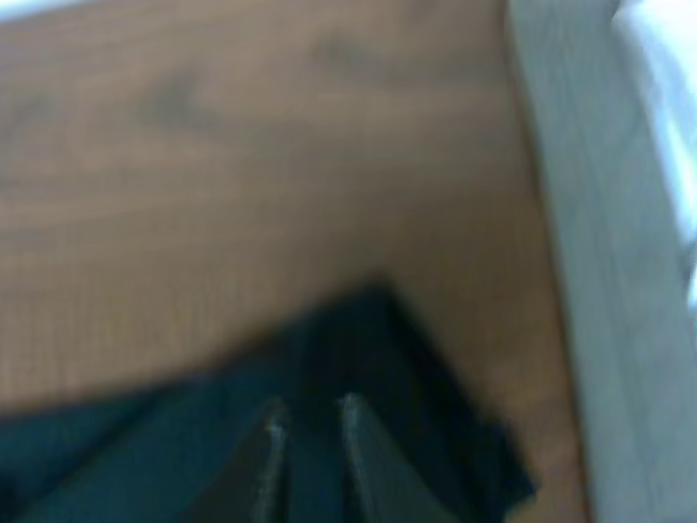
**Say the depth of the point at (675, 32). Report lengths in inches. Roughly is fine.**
6 inches

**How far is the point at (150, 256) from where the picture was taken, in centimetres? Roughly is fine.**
18 centimetres

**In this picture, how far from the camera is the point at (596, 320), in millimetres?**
154 millimetres

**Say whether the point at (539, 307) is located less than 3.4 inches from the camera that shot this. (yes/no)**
no

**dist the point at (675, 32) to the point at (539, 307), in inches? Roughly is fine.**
4 inches

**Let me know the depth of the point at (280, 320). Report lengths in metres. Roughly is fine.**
0.17 metres

